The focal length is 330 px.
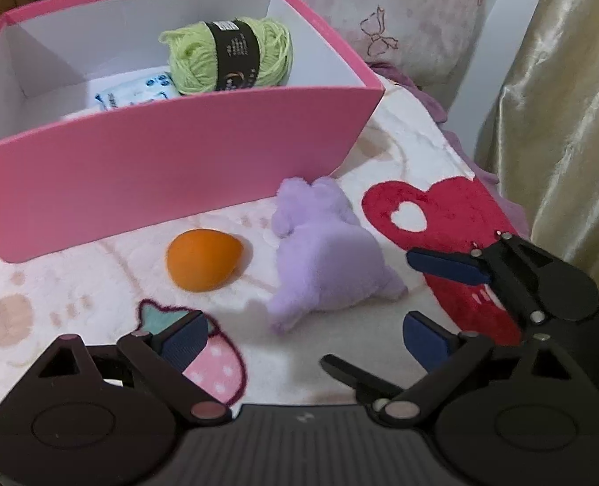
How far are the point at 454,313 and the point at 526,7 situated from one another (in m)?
0.781

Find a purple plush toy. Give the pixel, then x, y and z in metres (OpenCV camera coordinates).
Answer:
[327, 257], at (0.017, 0.009, 0.208)

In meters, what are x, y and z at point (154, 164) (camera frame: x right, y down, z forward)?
(-0.082, -0.044, 0.170)

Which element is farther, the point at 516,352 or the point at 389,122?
the point at 389,122

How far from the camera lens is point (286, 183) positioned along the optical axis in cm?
24.1

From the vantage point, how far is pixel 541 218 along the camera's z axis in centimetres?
59.5

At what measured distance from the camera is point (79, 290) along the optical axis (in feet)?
0.603

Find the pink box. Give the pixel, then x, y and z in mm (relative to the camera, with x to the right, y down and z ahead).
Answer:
(159, 173), at (-82, -41, 179)

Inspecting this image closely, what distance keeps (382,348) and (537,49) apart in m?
0.570

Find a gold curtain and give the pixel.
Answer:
(574, 98)

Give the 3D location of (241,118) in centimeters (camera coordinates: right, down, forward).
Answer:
(-3.2, -6.8, 17.2)

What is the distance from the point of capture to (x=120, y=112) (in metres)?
0.128

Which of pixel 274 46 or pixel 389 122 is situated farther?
pixel 389 122

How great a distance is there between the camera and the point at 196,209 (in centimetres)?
23.0

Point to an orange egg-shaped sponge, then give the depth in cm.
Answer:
(203, 259), 19.0 cm

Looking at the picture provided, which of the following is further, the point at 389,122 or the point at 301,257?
the point at 389,122

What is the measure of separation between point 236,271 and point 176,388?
0.157m

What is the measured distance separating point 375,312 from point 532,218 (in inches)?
24.07

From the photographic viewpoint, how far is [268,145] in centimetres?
20.2

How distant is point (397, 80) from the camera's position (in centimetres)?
41.1

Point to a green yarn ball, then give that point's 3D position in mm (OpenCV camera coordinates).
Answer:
(229,56), at (-61, -161, 250)

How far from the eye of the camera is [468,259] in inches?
7.20
